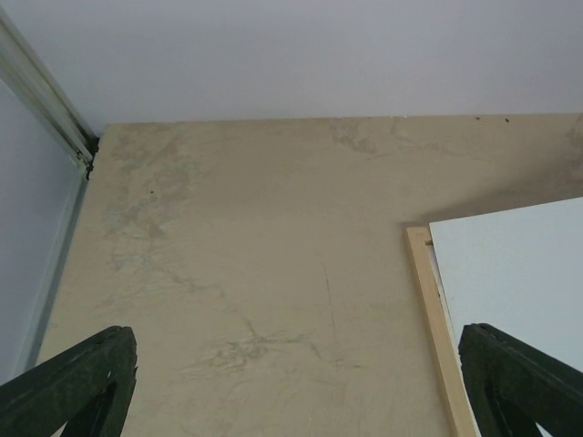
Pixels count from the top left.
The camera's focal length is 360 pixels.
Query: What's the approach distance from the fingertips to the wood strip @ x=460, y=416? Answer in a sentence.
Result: The forward distance from the fingertips along the gripper's axis to the wood strip @ x=460, y=416 is 12.6 centimetres.
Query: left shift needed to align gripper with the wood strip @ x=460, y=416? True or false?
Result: false
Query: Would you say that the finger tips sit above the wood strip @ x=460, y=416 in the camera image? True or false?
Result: True.
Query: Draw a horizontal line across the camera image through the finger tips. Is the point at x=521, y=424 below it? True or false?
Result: True.
